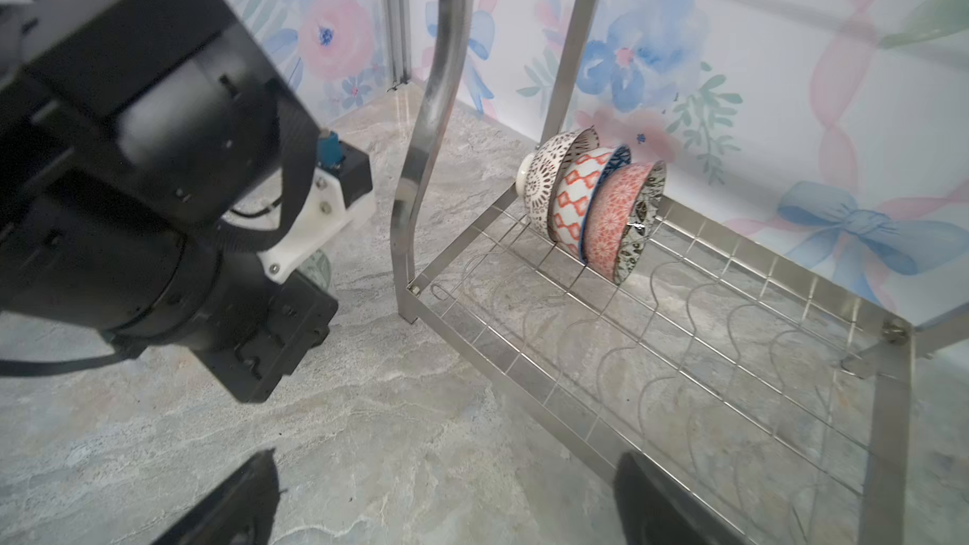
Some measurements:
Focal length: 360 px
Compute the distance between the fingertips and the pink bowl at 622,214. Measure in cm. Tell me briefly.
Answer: About 28.1 cm.
